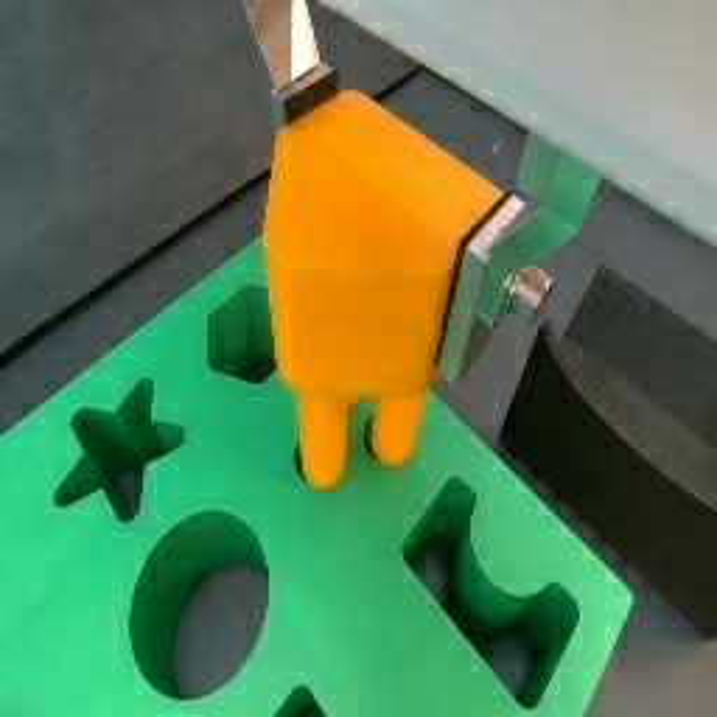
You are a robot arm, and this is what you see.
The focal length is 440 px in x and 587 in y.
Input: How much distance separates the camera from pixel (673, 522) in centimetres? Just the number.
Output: 19.0
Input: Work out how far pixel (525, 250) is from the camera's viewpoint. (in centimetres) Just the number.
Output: 10.3
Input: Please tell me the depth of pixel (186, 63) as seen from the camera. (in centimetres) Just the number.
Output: 33.4
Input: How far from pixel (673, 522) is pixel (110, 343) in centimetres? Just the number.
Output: 32.3
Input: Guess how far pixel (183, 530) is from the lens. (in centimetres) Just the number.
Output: 18.5
